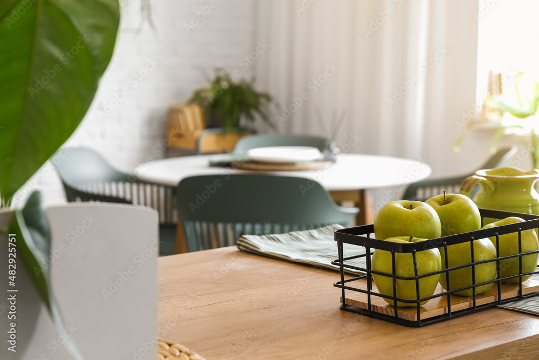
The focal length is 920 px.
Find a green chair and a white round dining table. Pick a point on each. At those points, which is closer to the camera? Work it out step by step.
Green chair: at (252, 206), depth ≈ 262.5 cm
White round dining table: at (330, 177), depth ≈ 309.1 cm
Depths: 262.5 < 309.1
Closer to the camera: green chair
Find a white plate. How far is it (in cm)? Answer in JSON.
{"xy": [284, 154], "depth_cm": 329.7}
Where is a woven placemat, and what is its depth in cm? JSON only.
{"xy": [284, 165], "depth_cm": 326.0}
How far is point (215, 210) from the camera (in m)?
2.643
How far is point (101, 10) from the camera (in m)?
1.189
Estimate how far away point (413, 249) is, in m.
1.570
